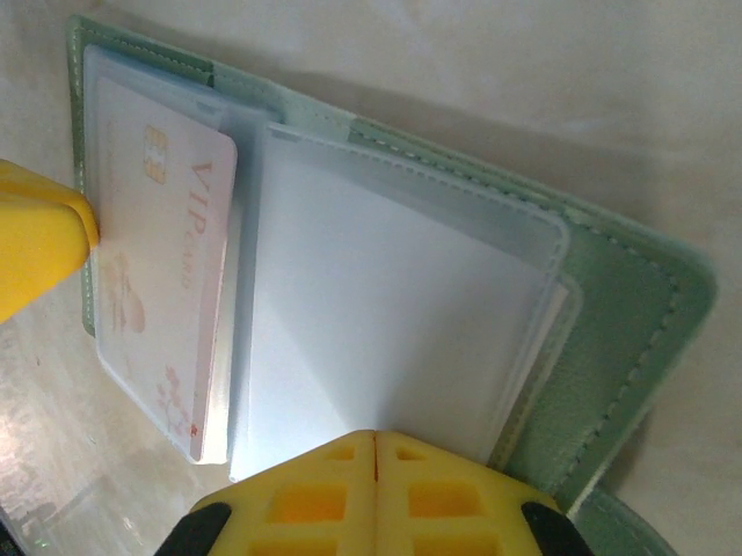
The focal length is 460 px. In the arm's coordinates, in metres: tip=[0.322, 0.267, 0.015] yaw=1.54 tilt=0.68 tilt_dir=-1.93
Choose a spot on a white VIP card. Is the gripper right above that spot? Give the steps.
White VIP card: pixel (164, 167)
Going straight down, the gripper lands at: (390, 442)
Gap right in the picture ≈ -0.050 m
Gap up in the picture ≈ 0.057 m
Picture right, in the arm's axes = (cos(yaw), sin(yaw)) = (cos(1.54), sin(1.54)) = (0.031, 1.000)
Picture up, in the arm's axes = (-sin(yaw), cos(yaw)) = (-1.000, 0.031)
Move = gap right × picture right + gap up × picture up = -0.050 × (0.031, 1.000) + 0.057 × (-1.000, 0.031) = (-0.059, -0.048) m
Target = tip + move = (0.322, 0.267) + (-0.059, -0.048) = (0.263, 0.219) m
Length of the move = √((-0.059)² + (-0.048)²) = 0.076 m
Lined up (within 0.02 m)? 0.076 ≥ 0.02, so no
